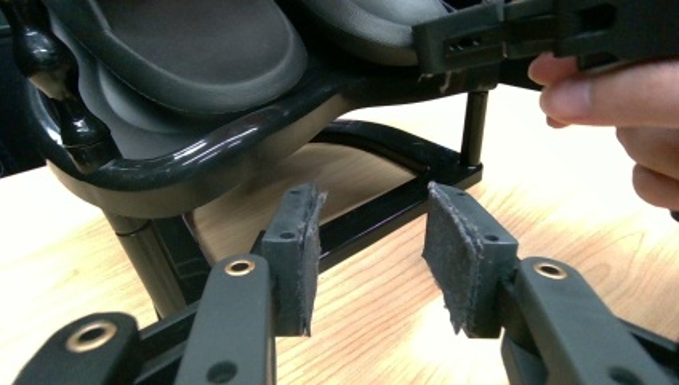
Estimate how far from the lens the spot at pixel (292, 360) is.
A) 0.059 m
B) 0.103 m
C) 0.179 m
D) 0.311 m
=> C) 0.179 m
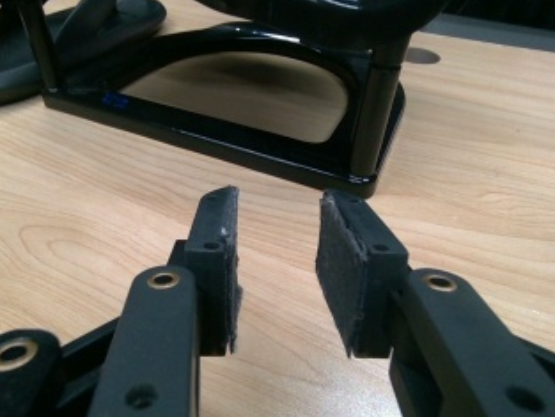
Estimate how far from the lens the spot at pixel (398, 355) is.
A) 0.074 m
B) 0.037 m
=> A) 0.074 m
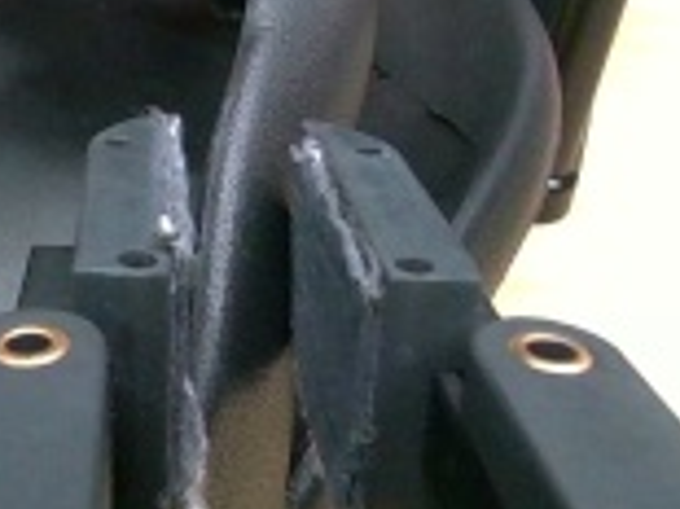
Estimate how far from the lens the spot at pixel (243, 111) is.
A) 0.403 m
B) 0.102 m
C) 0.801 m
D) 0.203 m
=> B) 0.102 m
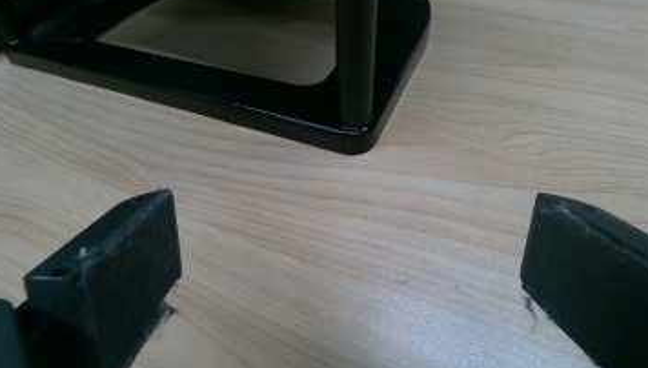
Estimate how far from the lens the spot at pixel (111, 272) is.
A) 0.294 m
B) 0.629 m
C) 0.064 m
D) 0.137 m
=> C) 0.064 m
